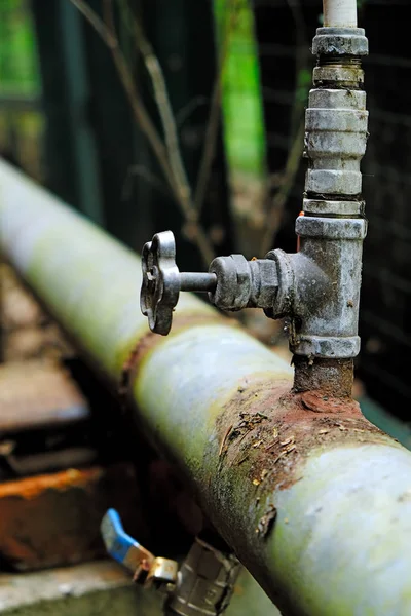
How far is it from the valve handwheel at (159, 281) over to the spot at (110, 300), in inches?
approx 14.0 inches

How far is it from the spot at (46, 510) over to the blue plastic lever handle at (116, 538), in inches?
approx 10.0 inches

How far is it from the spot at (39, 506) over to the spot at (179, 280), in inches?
approx 17.5 inches

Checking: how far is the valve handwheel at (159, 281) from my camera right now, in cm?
That's 72.0 centimetres.

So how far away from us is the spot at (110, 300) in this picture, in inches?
Maybe 42.2 inches.

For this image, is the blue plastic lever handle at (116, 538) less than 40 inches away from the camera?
yes

